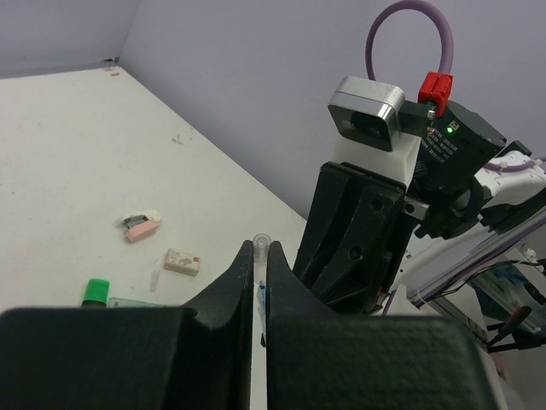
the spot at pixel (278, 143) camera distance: 85.5cm.
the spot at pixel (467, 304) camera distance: 111.3cm.
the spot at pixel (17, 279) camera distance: 39.5cm.
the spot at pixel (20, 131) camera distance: 53.4cm.
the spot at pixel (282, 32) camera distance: 74.3cm.
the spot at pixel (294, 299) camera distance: 8.4cm.
